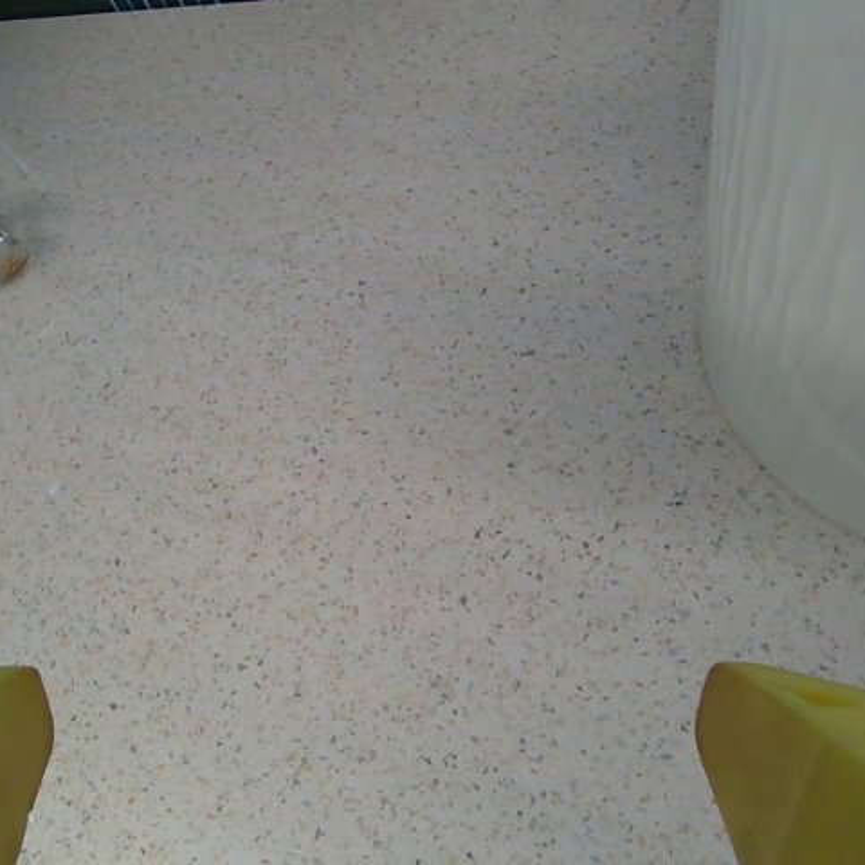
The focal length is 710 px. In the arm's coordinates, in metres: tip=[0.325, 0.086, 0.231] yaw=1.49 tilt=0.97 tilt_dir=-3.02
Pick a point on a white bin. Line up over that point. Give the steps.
White bin: pixel (828, 271)
Where the gripper would land: (529, 767)
Gap right in the picture ≈ 0.098 m
Gap up in the picture ≈ 0.104 m
Picture right, in the arm's axes = (cos(yaw), sin(yaw)) = (cos(1.49), sin(1.49)) = (0.081, 0.997)
Picture up, in the arm's axes = (-sin(yaw), cos(yaw)) = (-0.997, 0.081)
Move = gap right * picture right + gap up * picture up = 0.098 * (0.081, 0.997) + 0.104 * (-0.997, 0.081) = (-0.096, 0.106) m
New position = tip + move = (0.325, 0.086) + (-0.096, 0.106) = (0.229, 0.192) m
Length of the move = sqrt((-0.096)^2 + 0.106^2) = 0.143 m
Lined up before the move (within 0.02 m)? 0.143 >= 0.02, so no
